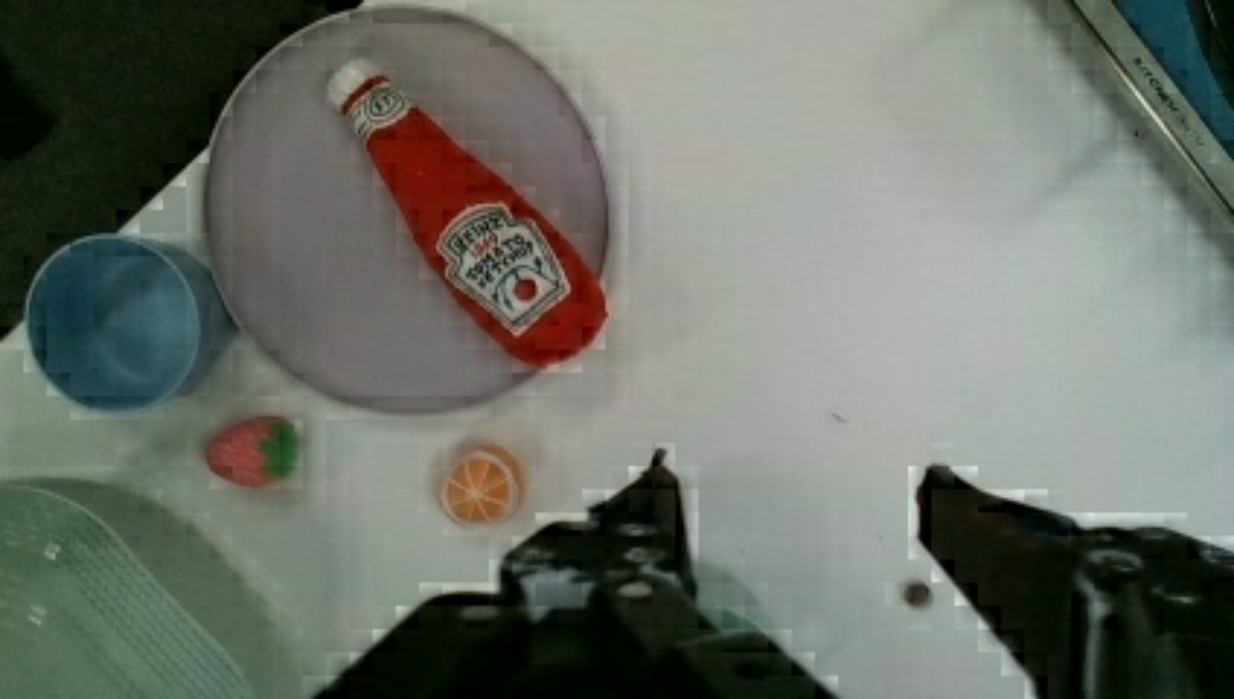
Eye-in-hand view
<question>What gripper opening do I need for the strawberry? Answer in cm.</question>
<answer>5.3</answer>
<question>How much distance separates the camera from the plate? Answer in cm.</question>
<answer>55.8</answer>
<question>The blue cup is how far from the camera? Answer in cm.</question>
<answer>54.5</answer>
<question>Estimate the true distance between the orange slice at column 481, row 484 and the blue cup at column 117, row 318. Answer in cm.</question>
<answer>24.1</answer>
